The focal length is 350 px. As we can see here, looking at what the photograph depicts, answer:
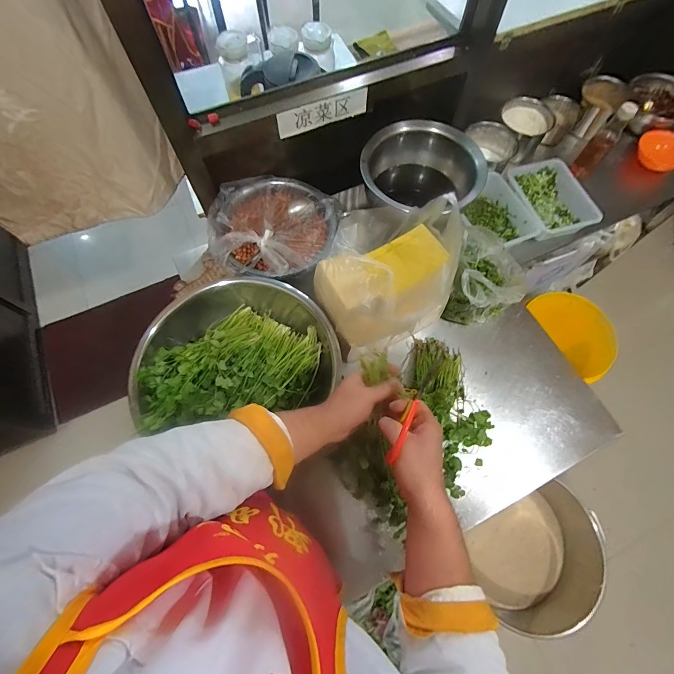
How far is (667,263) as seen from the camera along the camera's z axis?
6.232 feet

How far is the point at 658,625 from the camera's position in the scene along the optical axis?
1.304 metres

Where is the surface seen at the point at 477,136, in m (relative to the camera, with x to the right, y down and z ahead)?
(0.403, -0.575, 0.999)

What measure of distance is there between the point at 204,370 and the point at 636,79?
1.482 meters

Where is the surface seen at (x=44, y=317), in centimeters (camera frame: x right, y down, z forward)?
(-134.1, -9.0, 159.4)

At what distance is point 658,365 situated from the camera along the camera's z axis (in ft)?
6.374

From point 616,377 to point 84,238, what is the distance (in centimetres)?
293.7

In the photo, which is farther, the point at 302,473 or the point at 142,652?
the point at 302,473

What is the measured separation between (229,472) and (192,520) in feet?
0.194

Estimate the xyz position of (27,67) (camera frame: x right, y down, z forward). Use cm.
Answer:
(-43.8, -38.2, 49.2)

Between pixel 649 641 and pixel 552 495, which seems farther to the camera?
pixel 649 641

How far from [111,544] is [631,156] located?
59.33 inches

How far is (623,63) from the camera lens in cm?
103.5

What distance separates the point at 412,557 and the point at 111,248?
6.061ft

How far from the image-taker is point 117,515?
29.3cm

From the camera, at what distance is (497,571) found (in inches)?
42.68

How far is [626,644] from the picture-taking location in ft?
4.127

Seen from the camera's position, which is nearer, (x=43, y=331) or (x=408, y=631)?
(x=408, y=631)

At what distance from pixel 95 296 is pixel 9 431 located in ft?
2.295

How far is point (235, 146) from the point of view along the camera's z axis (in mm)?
754

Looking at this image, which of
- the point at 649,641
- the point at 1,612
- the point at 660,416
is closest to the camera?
the point at 1,612

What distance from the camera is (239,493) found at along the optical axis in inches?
16.26

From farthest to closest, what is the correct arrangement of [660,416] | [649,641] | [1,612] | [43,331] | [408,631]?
[660,416] > [43,331] > [649,641] > [408,631] > [1,612]
